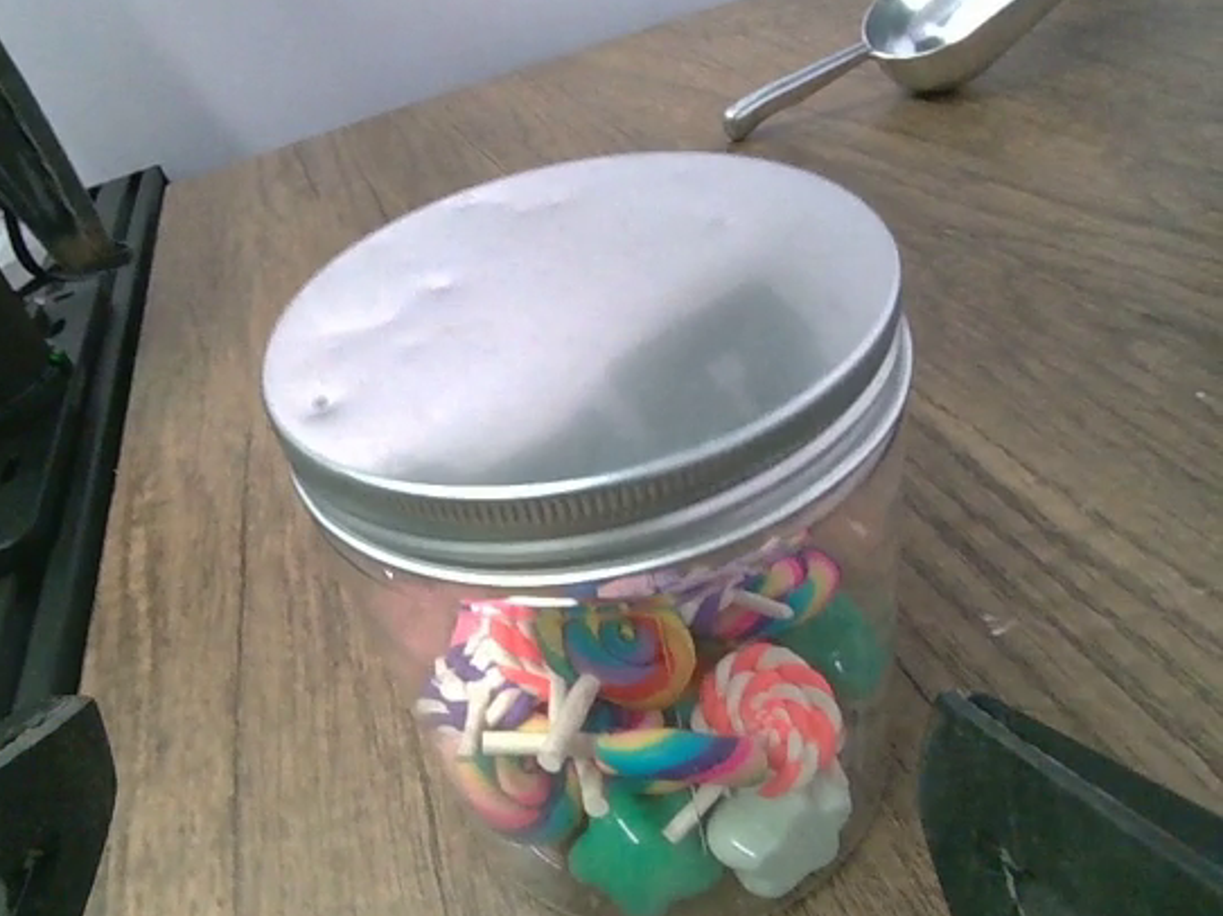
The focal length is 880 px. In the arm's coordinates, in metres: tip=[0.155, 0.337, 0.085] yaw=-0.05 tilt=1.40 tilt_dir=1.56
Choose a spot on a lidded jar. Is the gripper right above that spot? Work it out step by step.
Lidded jar: pixel (614, 544)
Spot straight below the gripper: below the picture
Error right in the picture ≈ 0.015 m
Error up in the picture ≈ 0.010 m
Picture right, in the arm's axes = (cos(yaw), sin(yaw)) = (cos(-0.05), sin(-0.05)) = (0.999, -0.050)
Picture up, in the arm's axes = (-sin(yaw), cos(yaw)) = (0.050, 0.999)
Move = error right · picture right + error up · picture up = 0.015 · (0.999, -0.050) + 0.010 · (0.050, 0.999) = (0.015, 0.009) m
New position = tip + move = (0.155, 0.337) + (0.015, 0.009) = (0.170, 0.346) m
Distance to move = √(0.015² + 0.009²) = 0.017 m
Lined up (within 0.02 m)? 0.017 < 0.02, so yes
